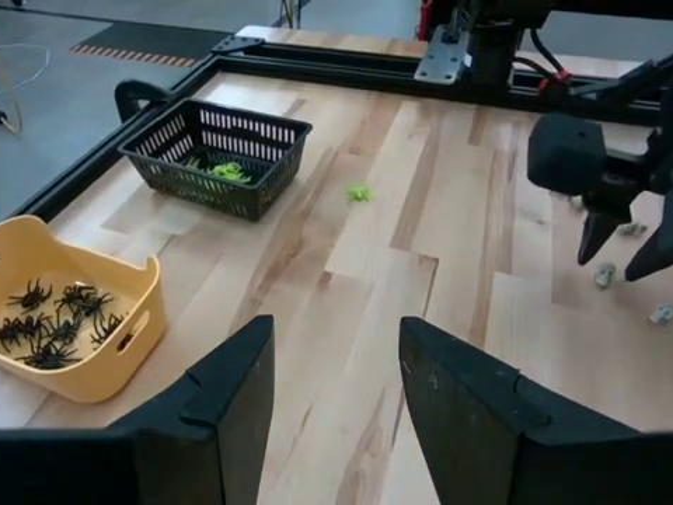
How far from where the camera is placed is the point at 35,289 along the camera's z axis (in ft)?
1.131

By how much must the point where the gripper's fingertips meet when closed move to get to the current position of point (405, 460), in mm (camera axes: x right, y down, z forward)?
(40, 103, 160)

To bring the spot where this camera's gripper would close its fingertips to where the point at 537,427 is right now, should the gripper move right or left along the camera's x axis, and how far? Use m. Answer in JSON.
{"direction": "right", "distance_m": 0.026}

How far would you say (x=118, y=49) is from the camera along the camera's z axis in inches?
113.29

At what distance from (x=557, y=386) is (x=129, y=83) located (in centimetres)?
55.3

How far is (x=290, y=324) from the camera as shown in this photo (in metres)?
0.337

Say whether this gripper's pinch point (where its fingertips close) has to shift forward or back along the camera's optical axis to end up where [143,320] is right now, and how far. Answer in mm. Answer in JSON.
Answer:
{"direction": "forward", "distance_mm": 183}

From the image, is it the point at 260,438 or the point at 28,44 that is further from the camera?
the point at 28,44

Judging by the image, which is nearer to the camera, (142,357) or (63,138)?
(142,357)

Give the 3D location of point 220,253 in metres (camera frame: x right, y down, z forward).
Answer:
(-0.101, 0.001, 0.389)

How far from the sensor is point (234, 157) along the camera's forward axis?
48.0 centimetres

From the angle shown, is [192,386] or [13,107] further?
[13,107]

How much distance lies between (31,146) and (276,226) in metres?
2.266

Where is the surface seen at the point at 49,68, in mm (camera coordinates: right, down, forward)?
(-1809, -1167, 2708)

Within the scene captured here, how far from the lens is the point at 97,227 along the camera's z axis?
409mm

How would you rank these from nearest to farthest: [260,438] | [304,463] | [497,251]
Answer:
[260,438]
[304,463]
[497,251]

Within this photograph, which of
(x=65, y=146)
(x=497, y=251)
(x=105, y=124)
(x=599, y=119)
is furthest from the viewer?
(x=105, y=124)

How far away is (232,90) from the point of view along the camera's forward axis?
60.2 cm

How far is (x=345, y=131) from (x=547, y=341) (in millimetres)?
315

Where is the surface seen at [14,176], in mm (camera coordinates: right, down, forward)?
(-1447, -345, 1914)

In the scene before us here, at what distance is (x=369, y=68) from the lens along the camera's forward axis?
0.621 meters

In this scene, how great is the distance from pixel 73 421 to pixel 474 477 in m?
0.291

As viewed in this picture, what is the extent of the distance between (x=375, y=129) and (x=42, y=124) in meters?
2.377

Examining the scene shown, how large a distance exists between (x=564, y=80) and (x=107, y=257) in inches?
20.95

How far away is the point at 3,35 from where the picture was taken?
3094mm

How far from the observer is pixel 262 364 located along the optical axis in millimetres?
83

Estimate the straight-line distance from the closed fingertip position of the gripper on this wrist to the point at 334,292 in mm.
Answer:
251
